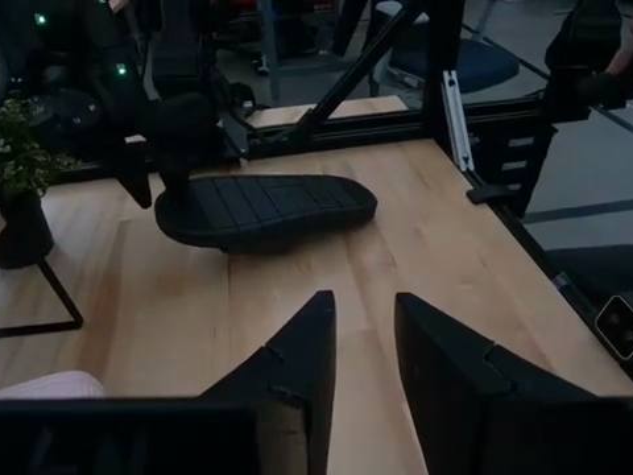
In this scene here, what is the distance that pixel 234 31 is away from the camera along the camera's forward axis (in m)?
3.427

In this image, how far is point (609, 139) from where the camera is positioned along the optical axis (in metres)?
2.631

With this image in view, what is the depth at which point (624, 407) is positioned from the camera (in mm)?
34

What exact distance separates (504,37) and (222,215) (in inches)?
149.59

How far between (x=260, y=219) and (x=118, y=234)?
0.226 metres

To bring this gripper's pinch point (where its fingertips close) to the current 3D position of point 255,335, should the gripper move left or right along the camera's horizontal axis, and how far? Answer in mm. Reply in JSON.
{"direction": "left", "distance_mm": 72}

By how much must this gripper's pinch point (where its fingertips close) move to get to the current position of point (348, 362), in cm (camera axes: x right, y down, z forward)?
(1.6, 9.2, 27.4)

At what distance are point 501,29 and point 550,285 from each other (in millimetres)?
3949

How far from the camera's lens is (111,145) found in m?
0.387

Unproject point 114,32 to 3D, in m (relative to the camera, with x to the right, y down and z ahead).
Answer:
(-0.175, -0.177, 0.372)

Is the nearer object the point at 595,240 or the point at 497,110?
the point at 497,110

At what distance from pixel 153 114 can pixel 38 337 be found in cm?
25.0

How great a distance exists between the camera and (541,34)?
3492mm

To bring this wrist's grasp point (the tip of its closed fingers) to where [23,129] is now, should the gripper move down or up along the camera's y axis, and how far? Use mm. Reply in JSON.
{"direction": "up", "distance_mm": 126}

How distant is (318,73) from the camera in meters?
3.162

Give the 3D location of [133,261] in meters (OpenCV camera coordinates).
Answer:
(-0.215, 0.029, 0.507)

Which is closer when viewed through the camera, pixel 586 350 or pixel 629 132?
pixel 586 350

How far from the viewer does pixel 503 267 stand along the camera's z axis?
469 millimetres

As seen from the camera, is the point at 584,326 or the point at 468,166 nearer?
the point at 584,326

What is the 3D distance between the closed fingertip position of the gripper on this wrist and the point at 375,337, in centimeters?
30.7

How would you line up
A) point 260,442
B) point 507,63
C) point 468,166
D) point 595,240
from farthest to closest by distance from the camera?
point 507,63 → point 595,240 → point 468,166 → point 260,442

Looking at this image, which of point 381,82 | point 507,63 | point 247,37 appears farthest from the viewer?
point 247,37

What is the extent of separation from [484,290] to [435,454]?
39.6 centimetres

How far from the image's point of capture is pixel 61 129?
0.357m

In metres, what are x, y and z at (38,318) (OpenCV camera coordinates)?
(-0.287, 0.084, 0.445)

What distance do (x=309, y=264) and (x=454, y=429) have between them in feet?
1.381

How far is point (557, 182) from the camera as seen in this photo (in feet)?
7.398
